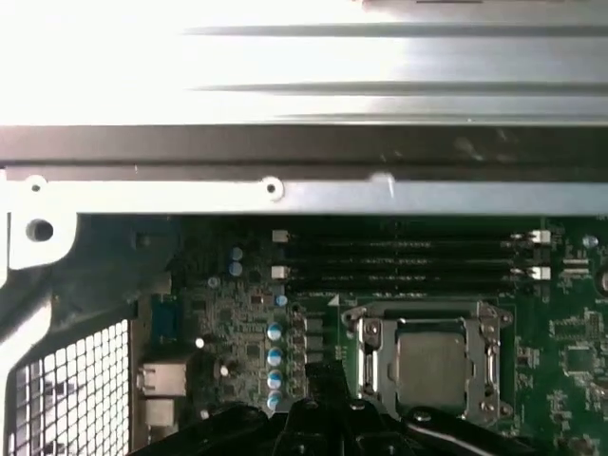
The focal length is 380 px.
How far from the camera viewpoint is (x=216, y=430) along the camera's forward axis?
9.7 centimetres

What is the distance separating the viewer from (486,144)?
0.250 ft

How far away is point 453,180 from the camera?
0.254 ft

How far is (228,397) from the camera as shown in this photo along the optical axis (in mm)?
226

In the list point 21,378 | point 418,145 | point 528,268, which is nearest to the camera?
point 418,145

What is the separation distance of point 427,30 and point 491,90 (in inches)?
2.32

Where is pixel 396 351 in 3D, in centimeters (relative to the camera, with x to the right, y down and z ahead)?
(5.5, 7.0, 21.9)

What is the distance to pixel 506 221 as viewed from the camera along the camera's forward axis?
225 millimetres

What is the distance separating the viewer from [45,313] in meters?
0.095

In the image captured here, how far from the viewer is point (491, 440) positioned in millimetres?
96

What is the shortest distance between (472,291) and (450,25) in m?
0.176

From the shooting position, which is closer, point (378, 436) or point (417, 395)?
point (378, 436)

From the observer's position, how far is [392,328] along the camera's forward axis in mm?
219

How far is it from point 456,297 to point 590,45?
19.6 centimetres

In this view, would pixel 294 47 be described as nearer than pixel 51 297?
No

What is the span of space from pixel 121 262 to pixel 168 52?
18.0cm

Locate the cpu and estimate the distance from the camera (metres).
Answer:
(432,365), 0.218 metres

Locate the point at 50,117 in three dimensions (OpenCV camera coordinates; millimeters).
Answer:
(-169, -77, 251)

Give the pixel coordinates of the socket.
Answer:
(366, 356)
